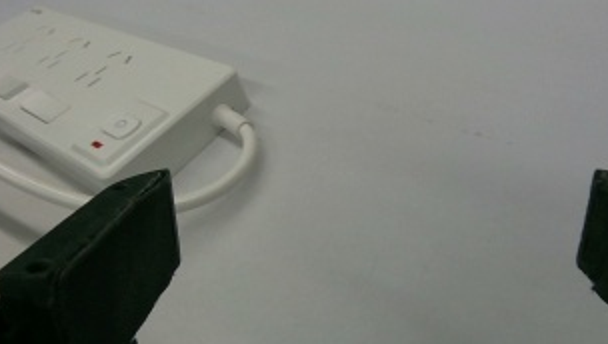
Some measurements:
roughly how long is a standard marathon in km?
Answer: About 42 km
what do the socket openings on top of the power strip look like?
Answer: They are groups of short narrow slits, some of them slanted.
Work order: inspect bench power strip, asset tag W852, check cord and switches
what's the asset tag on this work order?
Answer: The asset tag is W852.
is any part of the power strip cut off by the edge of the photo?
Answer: Yes, its left end runs out of the frame.
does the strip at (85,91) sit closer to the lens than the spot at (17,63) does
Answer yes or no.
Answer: Yes.
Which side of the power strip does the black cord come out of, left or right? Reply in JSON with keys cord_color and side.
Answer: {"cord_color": "white, not black", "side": "right"}
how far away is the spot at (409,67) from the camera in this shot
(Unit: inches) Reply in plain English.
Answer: The camera is 9.4 in from the spot at (409,67).
